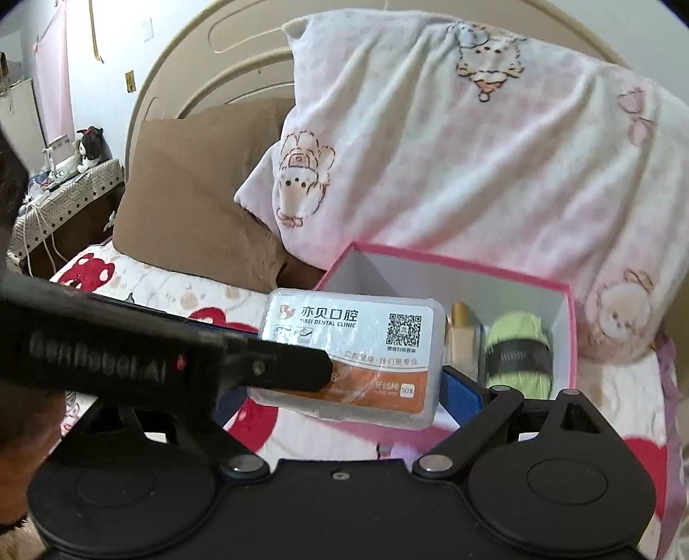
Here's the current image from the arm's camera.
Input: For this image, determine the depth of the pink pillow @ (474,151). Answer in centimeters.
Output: approx. 32.0 cm
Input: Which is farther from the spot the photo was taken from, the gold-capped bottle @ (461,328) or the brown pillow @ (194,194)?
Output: the brown pillow
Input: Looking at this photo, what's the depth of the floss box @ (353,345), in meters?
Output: approx. 0.129 m
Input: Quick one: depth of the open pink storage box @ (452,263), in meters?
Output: approx. 0.362 m
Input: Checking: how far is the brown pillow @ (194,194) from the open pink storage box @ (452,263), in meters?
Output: approx. 0.468 m
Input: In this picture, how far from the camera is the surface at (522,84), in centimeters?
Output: approx. 25.6 cm
